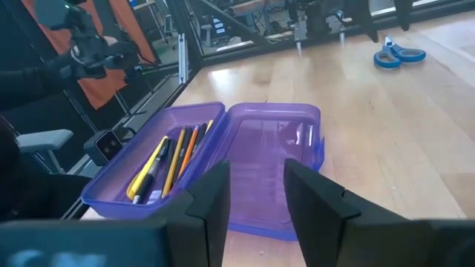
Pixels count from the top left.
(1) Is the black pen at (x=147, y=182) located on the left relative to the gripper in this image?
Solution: yes
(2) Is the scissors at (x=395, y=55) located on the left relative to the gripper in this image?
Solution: no
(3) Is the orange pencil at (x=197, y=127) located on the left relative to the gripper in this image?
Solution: yes
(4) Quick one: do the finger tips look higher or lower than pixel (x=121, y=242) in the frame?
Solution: higher
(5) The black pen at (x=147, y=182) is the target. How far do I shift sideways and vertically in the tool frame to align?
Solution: 12.9 centimetres to the left and 11.7 centimetres down
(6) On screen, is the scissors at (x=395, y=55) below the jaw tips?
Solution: no
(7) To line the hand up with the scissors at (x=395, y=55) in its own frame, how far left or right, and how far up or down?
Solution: 26.6 centimetres to the right and 3.6 centimetres up
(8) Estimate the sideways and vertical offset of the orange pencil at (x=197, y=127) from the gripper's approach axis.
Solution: 7.9 centimetres to the left and 8.1 centimetres down
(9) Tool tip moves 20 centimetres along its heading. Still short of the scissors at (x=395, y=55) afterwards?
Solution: yes
